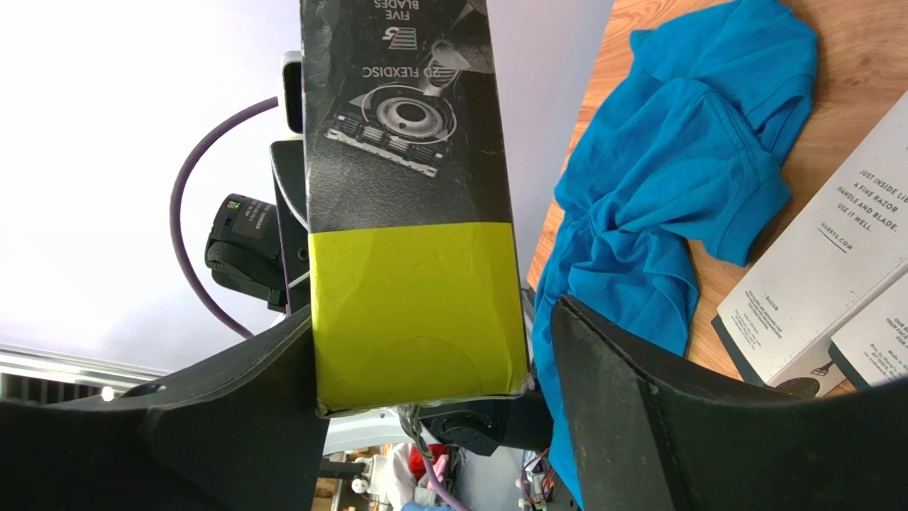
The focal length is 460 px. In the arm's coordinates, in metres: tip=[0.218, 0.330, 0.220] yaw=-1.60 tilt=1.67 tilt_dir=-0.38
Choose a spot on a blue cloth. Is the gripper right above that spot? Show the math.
Blue cloth: at (670, 179)
Where the gripper would land: (878, 409)
Error right in the picture: about 0.014 m, after correcting for the viewing angle (in raw pixels, the point is left of the landing spot)
Error up in the picture: about 0.207 m
Picture right, in the arm's axes = (cos(yaw), sin(yaw)) = (cos(-1.60), sin(-1.60)) = (-0.029, -1.000)
Picture up, in the arm's axes = (-sin(yaw), cos(yaw)) = (1.000, -0.029)
Move = error right * picture right + error up * picture up = 0.014 * (-0.029, -1.000) + 0.207 * (1.000, -0.029) = (0.207, -0.020) m
Target = tip + move = (0.218, 0.330) + (0.207, -0.020) = (0.425, 0.310) m
Distance to move = sqrt(0.207^2 + (-0.020)^2) = 0.208 m
Lined up (within 0.02 m)? 0.208 >= 0.02, so no
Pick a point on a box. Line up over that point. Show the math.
Box: at (417, 316)
Where the gripper would land: (878, 409)
Error right in the picture: about 0.018 m, after correcting for the viewing angle (in raw pixels, the point is left of the landing spot)
Error up in the picture: about -0.033 m, after correcting for the viewing angle (in raw pixels, the point is above the landing spot)
Picture right, in the arm's axes = (cos(yaw), sin(yaw)) = (cos(-1.60), sin(-1.60)) = (-0.029, -1.000)
Picture up, in the arm's axes = (-sin(yaw), cos(yaw)) = (1.000, -0.029)
Move = error right * picture right + error up * picture up = 0.018 * (-0.029, -1.000) + (-0.033) * (1.000, -0.029) = (-0.034, -0.017) m
Target = tip + move = (0.218, 0.330) + (-0.034, -0.017) = (0.184, 0.313) m
Distance to move = sqrt((-0.034)^2 + (-0.017)^2) = 0.038 m
Lined up before moving (within 0.02 m)? 0.038 >= 0.02, so no
